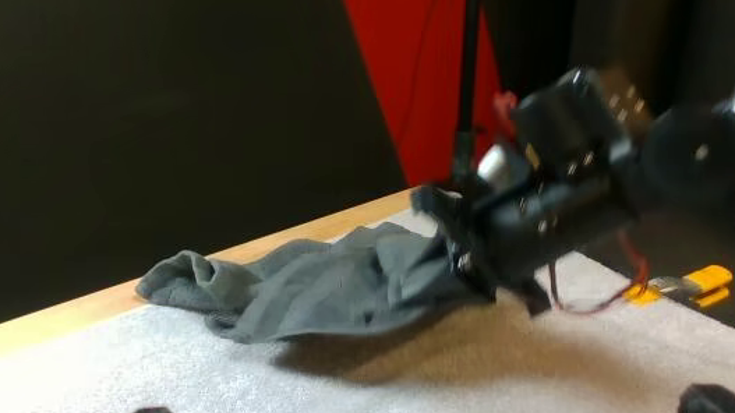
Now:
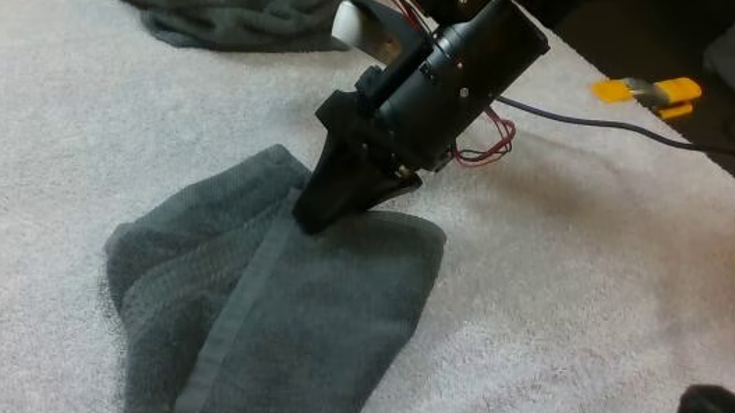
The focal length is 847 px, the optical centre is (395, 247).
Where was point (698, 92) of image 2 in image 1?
[729, 276]
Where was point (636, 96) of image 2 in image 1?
[667, 294]
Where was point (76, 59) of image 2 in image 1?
[152, 371]
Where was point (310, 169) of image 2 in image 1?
out of view
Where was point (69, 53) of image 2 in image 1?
[146, 368]
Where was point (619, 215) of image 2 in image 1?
[674, 412]
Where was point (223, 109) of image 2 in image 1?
[285, 388]
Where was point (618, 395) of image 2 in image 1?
out of view
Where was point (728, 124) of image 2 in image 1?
out of view
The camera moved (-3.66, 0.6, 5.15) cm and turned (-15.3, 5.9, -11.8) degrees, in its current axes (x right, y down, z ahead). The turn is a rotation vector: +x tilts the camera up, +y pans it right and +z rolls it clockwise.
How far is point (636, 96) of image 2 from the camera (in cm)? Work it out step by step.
In image 1: (667, 294)
Lens distortion: small
Without the rotation = (667, 294) rotated by (15.3, -5.9, 11.8) degrees = (585, 114)
Parallax in x = 585 − 636 = -51 px
Pixels from centre = 585 − 395 = 190 px
Depth = (focal length × move right − pixels from centre × move ahead) / parallax = (847 × (-3.66) − 190 × 5.15) / (-51) = (-3100.02 − 978.5) / (-51) = -4078.52 / (-51) = 80.0 cm
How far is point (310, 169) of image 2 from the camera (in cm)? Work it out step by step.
In image 1: out of view, so can't triangulate
Depth by eye ≈ 61.7 cm
